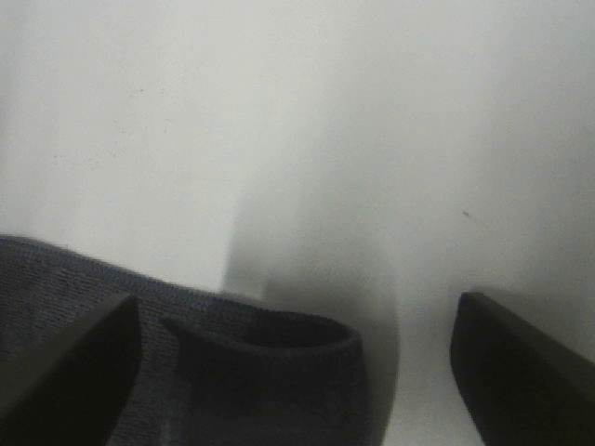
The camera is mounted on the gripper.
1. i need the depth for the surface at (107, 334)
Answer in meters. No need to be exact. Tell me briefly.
The depth of the surface at (107, 334) is 0.10 meters.
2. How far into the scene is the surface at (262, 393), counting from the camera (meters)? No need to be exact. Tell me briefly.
Looking through the camera, the surface at (262, 393) is about 0.12 meters away.
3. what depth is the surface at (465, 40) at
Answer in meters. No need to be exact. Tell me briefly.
Seen from the camera, the surface at (465, 40) lies at a depth of 0.13 meters.
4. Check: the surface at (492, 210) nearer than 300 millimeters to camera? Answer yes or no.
yes
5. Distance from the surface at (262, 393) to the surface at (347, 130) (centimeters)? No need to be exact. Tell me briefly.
Measured in 3D, the distance from the surface at (347, 130) to the surface at (262, 393) is 8 centimeters.
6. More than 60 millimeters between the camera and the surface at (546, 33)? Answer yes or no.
yes
